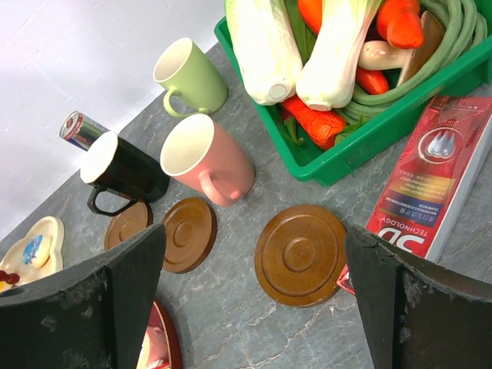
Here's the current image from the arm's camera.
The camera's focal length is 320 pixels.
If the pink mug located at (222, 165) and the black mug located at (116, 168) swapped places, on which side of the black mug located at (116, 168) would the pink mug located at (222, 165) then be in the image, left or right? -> Left
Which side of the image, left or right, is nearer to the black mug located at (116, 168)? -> Left
